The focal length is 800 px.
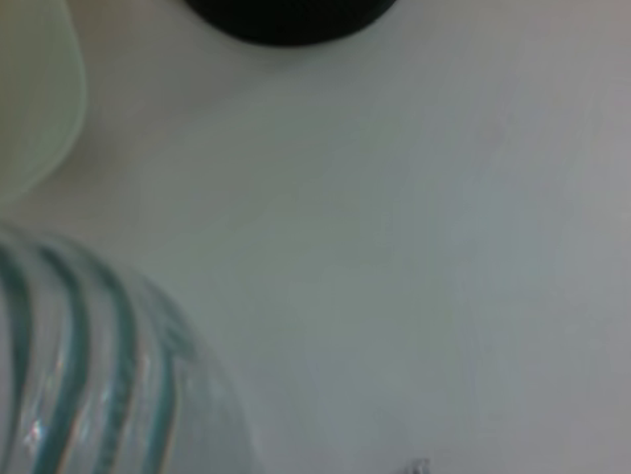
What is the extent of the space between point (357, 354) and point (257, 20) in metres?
0.100

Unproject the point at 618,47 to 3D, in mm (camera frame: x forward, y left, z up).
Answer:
(248, -89, 56)

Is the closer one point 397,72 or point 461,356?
point 461,356

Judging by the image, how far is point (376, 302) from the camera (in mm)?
217

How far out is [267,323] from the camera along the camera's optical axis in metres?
0.213

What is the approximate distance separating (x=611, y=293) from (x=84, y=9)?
173mm

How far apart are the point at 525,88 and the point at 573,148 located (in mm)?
23

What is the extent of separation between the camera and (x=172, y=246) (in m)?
0.220

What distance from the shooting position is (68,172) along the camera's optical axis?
0.740 feet

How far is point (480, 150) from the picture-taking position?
0.234 m

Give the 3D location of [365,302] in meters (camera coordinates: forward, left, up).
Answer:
(0.217, -0.013, -0.018)

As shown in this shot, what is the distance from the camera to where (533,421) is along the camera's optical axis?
0.208 m

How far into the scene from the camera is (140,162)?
22.8 cm

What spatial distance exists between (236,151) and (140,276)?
0.045 meters

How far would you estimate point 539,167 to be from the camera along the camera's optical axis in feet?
0.765

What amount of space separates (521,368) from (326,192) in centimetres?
7.0

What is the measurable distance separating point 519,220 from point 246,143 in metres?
0.079

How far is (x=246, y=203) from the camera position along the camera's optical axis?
0.739 feet

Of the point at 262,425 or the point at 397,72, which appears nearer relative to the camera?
the point at 262,425

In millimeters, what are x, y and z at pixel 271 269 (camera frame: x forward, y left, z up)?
(219, 12, -9)

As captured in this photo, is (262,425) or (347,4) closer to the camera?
(262,425)
